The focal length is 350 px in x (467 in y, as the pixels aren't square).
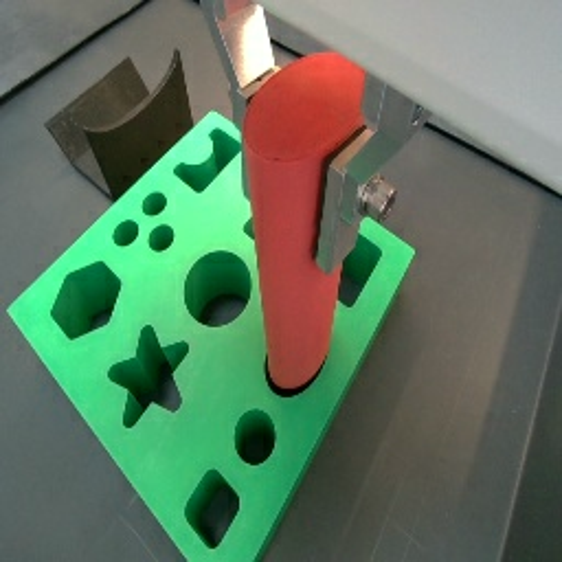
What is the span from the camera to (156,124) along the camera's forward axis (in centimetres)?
36.8

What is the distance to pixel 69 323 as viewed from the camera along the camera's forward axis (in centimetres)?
27.6

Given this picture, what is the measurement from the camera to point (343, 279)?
0.324m

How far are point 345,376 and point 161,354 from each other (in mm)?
147

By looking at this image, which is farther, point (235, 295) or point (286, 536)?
point (235, 295)

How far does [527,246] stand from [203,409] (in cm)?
33.1

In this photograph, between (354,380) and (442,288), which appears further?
(442,288)

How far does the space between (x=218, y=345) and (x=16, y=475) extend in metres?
0.172

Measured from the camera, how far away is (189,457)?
0.213 m

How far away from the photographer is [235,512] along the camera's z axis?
9.59 inches

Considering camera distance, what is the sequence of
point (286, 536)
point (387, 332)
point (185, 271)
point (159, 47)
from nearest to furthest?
point (286, 536) → point (185, 271) → point (387, 332) → point (159, 47)

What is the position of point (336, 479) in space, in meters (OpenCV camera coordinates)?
(0.046, 0.109, 0.252)

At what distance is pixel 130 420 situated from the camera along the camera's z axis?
23.5cm

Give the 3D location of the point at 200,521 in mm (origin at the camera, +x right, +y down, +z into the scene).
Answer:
(-51, 123, 235)

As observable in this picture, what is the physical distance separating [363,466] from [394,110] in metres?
0.217

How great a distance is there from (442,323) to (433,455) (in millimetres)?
89

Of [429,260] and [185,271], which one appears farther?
[429,260]

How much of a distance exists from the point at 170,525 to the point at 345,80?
197 millimetres

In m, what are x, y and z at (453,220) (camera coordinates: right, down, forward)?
(0.185, -0.049, 0.353)

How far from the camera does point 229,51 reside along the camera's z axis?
12.4 centimetres

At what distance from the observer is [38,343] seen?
0.246 meters

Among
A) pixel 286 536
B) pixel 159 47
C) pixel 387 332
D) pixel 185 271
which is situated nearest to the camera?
pixel 286 536

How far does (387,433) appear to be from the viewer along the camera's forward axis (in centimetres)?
26.6
